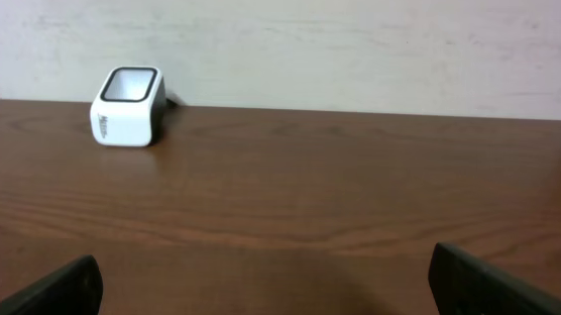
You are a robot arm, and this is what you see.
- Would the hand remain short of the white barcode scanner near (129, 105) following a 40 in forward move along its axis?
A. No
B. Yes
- A. No
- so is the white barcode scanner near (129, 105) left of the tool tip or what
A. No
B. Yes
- B. Yes
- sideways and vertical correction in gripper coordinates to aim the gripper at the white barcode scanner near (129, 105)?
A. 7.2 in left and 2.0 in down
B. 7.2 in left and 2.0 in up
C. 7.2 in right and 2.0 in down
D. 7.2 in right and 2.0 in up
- A. 7.2 in left and 2.0 in down
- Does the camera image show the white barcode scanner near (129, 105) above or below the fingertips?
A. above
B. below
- A. above
